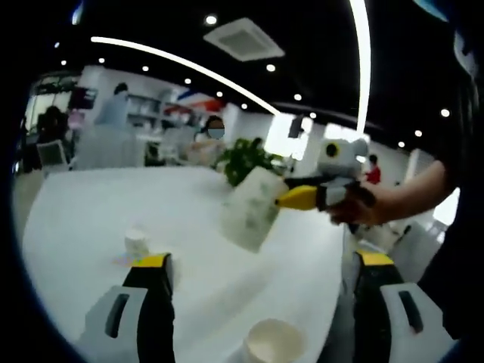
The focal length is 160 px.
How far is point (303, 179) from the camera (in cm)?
26.3
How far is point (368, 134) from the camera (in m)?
4.268
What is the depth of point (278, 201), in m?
0.173
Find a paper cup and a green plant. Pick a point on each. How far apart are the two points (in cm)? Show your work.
Paper cup: pixel (249, 209), depth ~ 16.4 cm
Green plant: pixel (246, 155), depth ~ 73.9 cm
Difference in the image plane ~ 17.5 cm
Depth difference = 73.9 - 16.4 = 57.5 cm
Straight-line distance = sqrt(difference in the image plane**2 + depth difference**2) = sqrt(17.5**2 + 57.5**2) = 60.1 cm
